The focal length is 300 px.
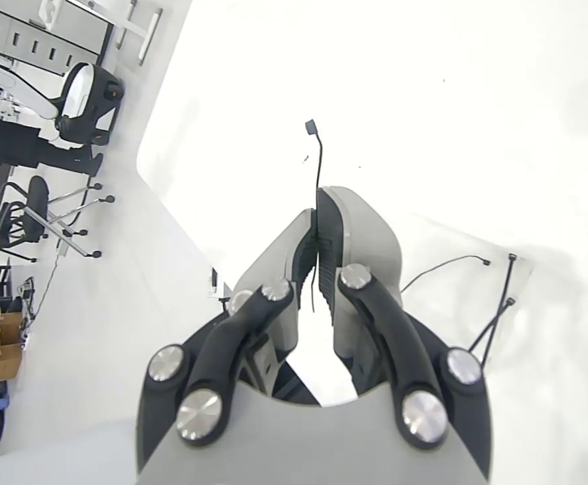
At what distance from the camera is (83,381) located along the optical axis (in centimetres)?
262.3

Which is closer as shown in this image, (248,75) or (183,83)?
(248,75)

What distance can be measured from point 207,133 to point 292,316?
477mm

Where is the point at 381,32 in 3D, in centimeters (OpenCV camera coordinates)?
(9.3, -22.5, 28.3)

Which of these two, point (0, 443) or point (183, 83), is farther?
point (0, 443)

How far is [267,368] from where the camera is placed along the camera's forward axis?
89mm

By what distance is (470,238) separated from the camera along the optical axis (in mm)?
231

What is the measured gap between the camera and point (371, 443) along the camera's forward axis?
60 millimetres

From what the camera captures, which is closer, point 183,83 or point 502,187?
point 502,187

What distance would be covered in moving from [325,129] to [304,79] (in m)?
0.082

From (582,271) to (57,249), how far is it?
4.191 m

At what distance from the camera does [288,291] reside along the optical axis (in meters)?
0.089

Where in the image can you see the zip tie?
(320, 155)

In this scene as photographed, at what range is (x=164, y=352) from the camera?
7.9cm

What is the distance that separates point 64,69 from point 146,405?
3.846 metres

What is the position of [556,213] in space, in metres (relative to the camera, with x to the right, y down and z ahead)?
(0.184, -0.020, 0.192)

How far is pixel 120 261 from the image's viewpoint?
92.82 inches

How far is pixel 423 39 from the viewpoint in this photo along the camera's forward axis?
0.253 meters
